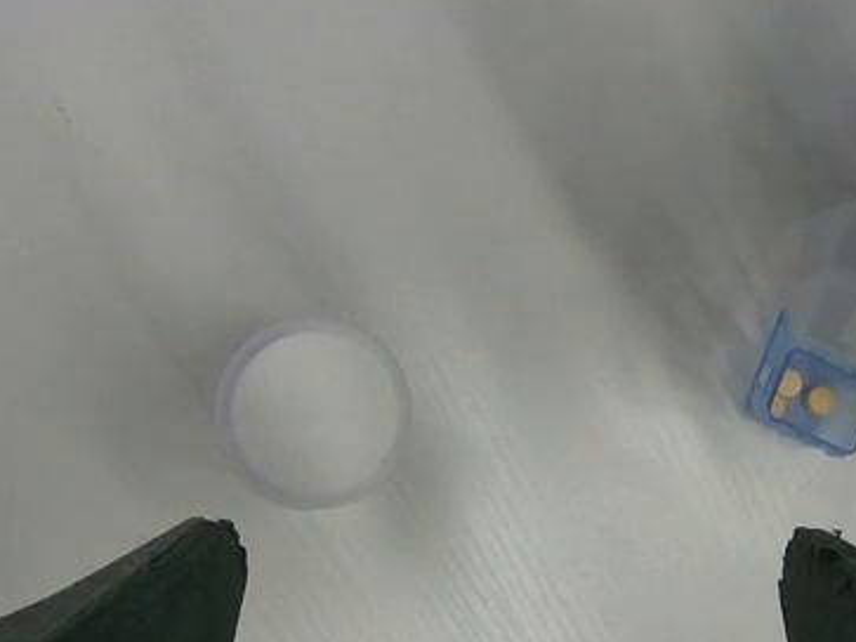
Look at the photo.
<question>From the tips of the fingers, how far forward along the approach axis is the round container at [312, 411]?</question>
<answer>59 millimetres</answer>
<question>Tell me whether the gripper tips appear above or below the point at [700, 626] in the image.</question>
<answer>above</answer>
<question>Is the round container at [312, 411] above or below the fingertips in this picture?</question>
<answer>above</answer>
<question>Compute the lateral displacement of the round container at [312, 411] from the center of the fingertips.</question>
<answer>left: 46 millimetres</answer>
